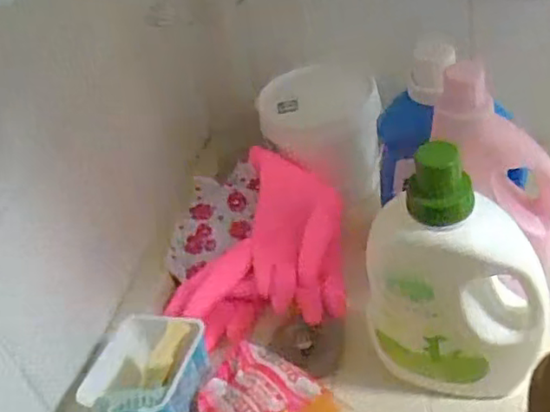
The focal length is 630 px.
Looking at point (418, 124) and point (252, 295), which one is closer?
point (418, 124)

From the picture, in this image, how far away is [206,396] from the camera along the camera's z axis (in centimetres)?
67.2

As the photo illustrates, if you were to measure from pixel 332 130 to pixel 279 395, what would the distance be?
1.149 feet

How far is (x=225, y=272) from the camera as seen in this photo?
31.90 inches

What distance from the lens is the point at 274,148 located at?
83.7 centimetres

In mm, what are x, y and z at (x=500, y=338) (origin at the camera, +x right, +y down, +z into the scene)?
(211, 124, 578)

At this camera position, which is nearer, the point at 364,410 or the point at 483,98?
the point at 483,98

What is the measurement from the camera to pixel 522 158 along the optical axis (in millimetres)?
607

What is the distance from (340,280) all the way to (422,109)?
220 mm

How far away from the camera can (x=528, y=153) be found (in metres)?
0.606

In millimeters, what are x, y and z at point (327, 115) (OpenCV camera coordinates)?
(72, -123, 852)

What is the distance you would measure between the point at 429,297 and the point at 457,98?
187 millimetres

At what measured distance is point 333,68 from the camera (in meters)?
0.904

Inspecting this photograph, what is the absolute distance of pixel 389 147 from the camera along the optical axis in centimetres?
70.5

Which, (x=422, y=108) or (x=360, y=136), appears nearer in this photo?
(x=422, y=108)

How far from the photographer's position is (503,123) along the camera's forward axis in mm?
592

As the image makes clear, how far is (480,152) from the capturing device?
60.8 centimetres

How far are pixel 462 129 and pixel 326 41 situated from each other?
395 mm

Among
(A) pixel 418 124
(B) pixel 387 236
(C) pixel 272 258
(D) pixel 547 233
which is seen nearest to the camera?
(B) pixel 387 236

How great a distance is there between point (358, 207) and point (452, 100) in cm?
26.9

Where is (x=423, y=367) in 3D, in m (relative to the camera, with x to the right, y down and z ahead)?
(0.144, 0.154, 0.611)

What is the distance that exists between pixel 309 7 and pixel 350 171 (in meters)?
0.246

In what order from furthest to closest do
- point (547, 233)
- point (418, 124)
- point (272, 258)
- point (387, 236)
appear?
point (272, 258), point (418, 124), point (547, 233), point (387, 236)
